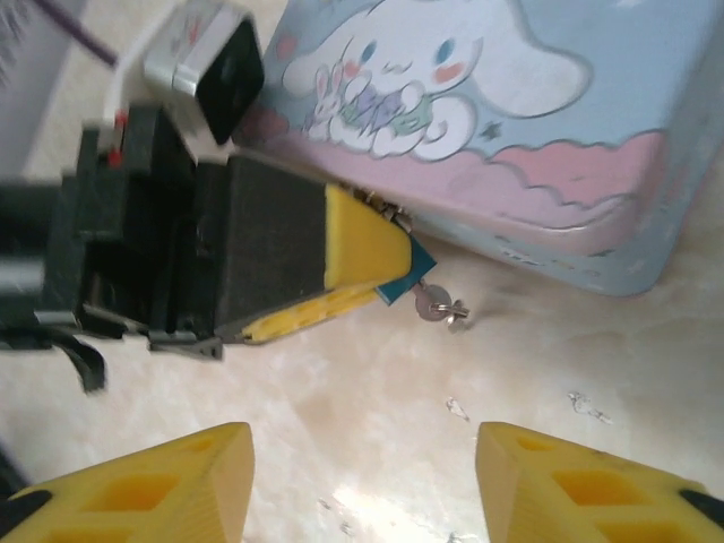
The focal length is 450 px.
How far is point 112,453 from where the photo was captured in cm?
32.4

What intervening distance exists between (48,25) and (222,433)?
28.67 inches

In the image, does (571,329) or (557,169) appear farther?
(571,329)

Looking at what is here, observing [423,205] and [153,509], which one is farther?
[423,205]

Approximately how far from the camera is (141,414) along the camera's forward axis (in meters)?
0.32

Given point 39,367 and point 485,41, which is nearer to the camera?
point 485,41

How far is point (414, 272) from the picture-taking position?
16.6 cm

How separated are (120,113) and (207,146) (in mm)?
60

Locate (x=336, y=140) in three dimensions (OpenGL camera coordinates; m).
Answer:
(-0.009, 0.048, -0.159)

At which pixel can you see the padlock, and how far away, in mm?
[420,260], 167 mm

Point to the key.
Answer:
(434, 303)

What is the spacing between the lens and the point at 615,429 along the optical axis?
163 mm

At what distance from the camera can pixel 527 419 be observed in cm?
18.0

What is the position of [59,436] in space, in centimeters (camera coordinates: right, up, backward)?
(-25.4, -13.4, -36.9)

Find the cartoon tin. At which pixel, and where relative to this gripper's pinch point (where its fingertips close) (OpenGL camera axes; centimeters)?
(543, 125), offset (4.6, 7.4, -2.0)

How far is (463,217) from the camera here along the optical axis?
0.13m

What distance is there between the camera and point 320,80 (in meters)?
0.17

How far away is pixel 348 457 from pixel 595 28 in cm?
19.8

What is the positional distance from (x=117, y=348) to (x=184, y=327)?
260 millimetres

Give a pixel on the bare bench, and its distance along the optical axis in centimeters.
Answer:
(339,396), 23.1 centimeters

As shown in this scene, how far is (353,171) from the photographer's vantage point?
152 millimetres
